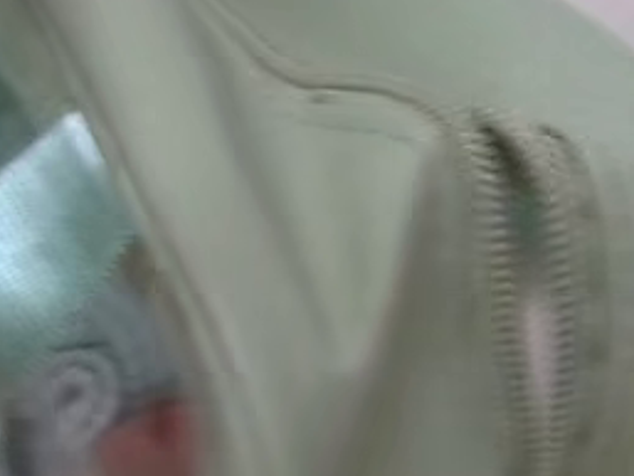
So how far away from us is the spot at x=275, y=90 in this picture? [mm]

143 millimetres

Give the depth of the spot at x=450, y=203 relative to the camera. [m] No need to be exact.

0.13 metres

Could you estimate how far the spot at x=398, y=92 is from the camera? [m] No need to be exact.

0.14 metres

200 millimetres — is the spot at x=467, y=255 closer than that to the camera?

yes

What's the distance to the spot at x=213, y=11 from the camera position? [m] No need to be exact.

0.16 metres

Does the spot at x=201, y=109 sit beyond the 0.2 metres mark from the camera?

no

